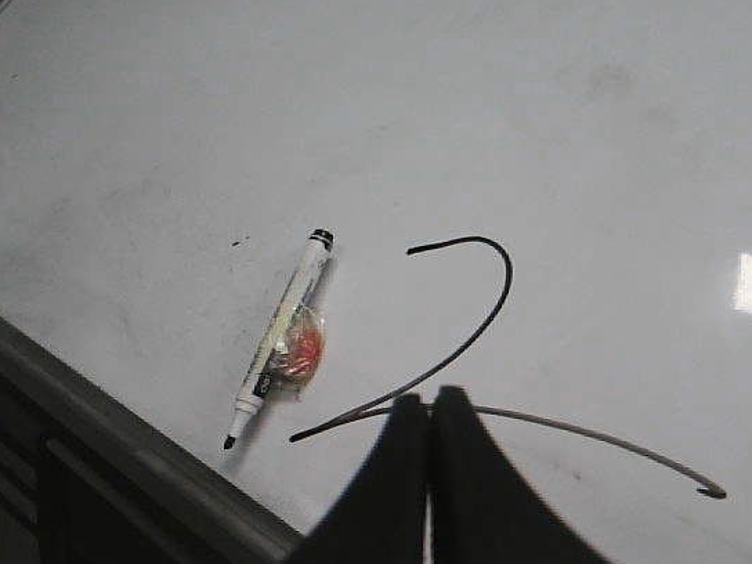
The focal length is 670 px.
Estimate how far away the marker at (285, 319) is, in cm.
38.3
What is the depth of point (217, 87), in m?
0.575
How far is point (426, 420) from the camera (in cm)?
10.1
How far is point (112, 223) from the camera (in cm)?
53.5
